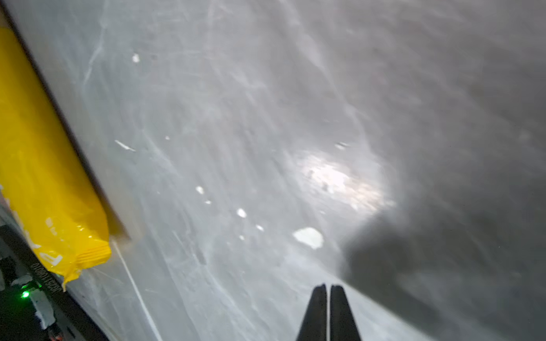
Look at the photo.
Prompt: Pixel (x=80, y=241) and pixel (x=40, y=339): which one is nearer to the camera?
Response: pixel (x=80, y=241)

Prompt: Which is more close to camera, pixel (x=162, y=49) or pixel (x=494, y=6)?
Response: pixel (x=494, y=6)

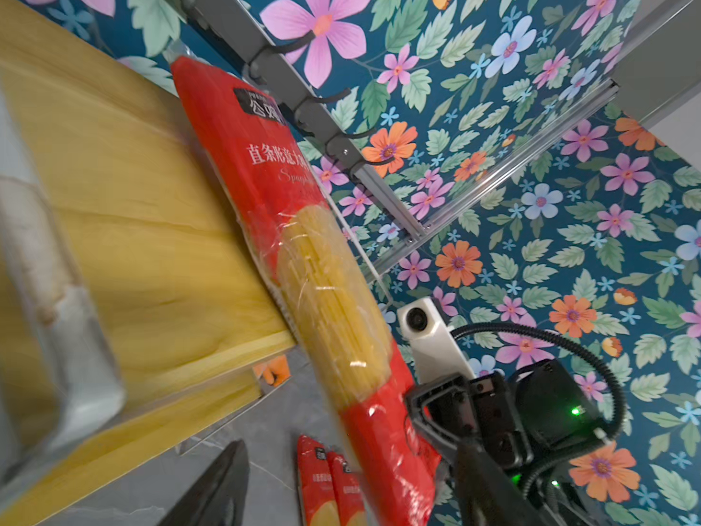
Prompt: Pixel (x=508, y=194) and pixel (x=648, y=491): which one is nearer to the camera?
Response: pixel (x=648, y=491)

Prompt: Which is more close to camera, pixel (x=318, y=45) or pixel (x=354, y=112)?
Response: pixel (x=318, y=45)

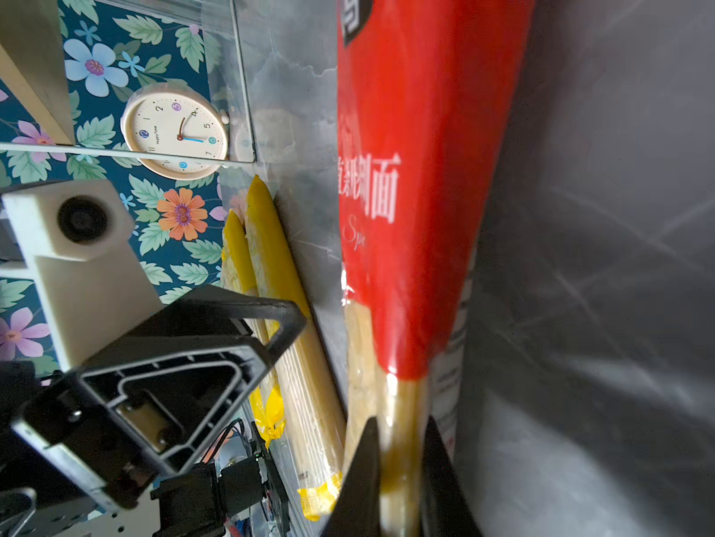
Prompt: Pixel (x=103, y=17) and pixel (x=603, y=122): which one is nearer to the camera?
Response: pixel (x=603, y=122)

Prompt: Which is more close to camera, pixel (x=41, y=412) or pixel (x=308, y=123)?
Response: pixel (x=41, y=412)

